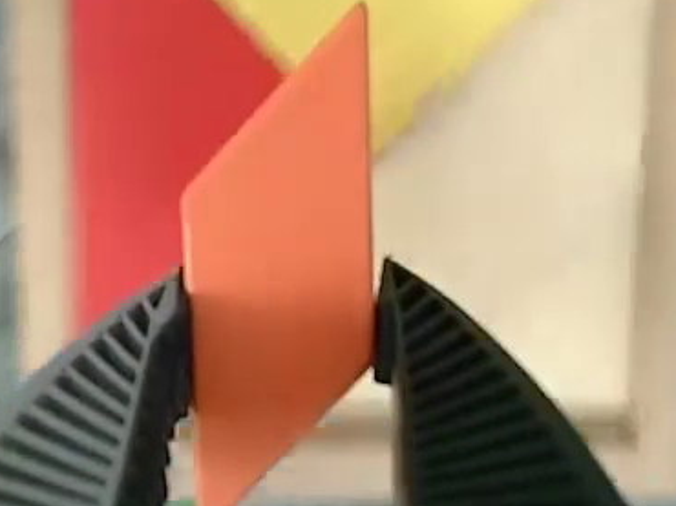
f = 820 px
distance the surface at (470, 95) and the surface at (136, 408) -> 3.5 inches
Please give distance of the surface at (658, 393) from the surface at (335, 218). -> 3.1 inches
Depth-wise, which is further back, the surface at (658, 393) or the surface at (136, 408)? -> the surface at (658, 393)
Along the viewing direction, how far away is the surface at (481, 13)? -> 5.7 inches
What's the z-distance of the surface at (335, 218) from the camera? -> 4.6 inches
What's the distance between the surface at (95, 59) and the surface at (481, 13)? -> 2.7 inches
depth of the surface at (95, 59) -> 5.5 inches
Estimate how far from the lens the surface at (470, 95) is. -> 6.1 inches
